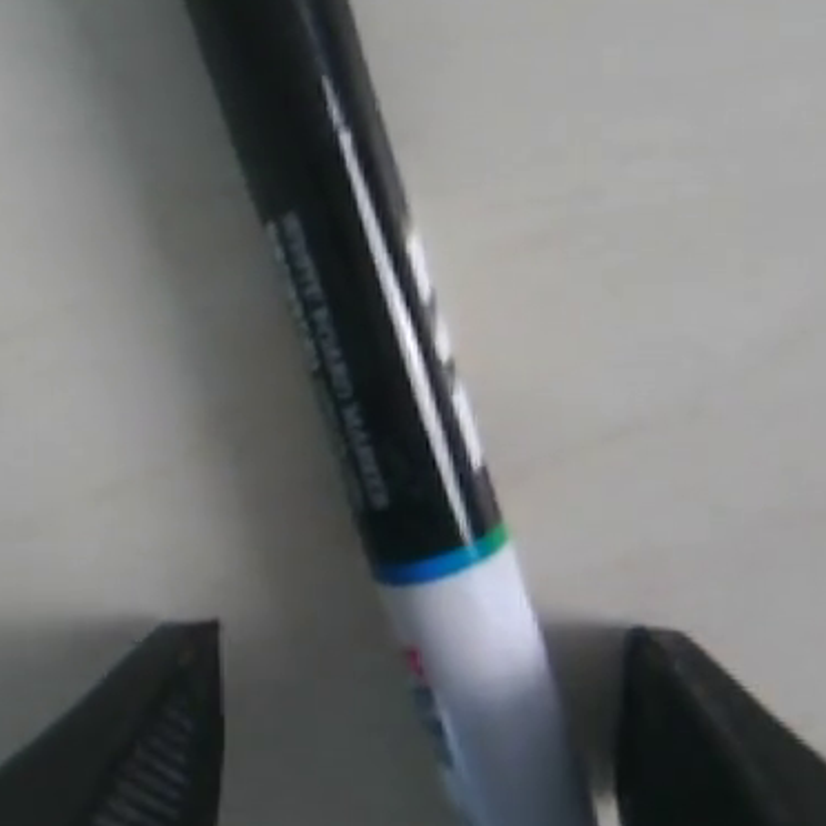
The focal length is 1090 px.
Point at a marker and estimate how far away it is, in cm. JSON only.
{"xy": [269, 1], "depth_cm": 9.9}
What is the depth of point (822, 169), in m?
0.109
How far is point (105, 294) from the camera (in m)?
0.116
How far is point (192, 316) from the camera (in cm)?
11.6
